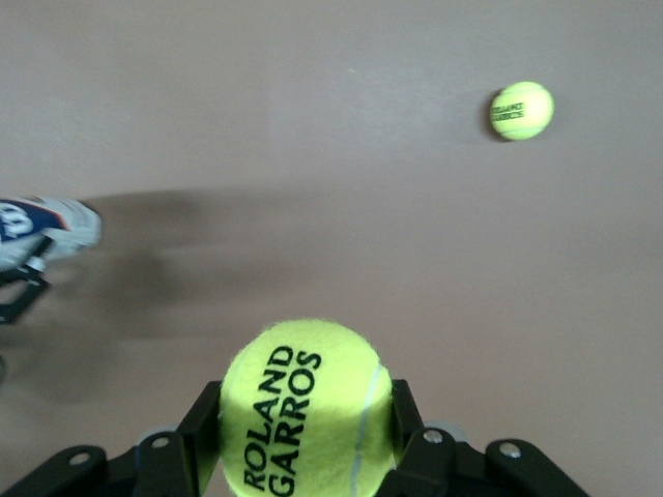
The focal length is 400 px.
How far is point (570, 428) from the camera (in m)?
0.654
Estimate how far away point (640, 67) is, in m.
0.515
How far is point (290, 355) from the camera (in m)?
0.127
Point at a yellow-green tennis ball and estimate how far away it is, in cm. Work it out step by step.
Location: (523, 108)
Opposite edges: (502, 91), (541, 129)
Span in the image = √((541 - 502)² + (129 - 91)²) = 54 px
Real span ≈ 6.7 cm
Distance from the camera = focal length × real span / span in the image = 400 × 6.7 / 54 = 49.6 cm
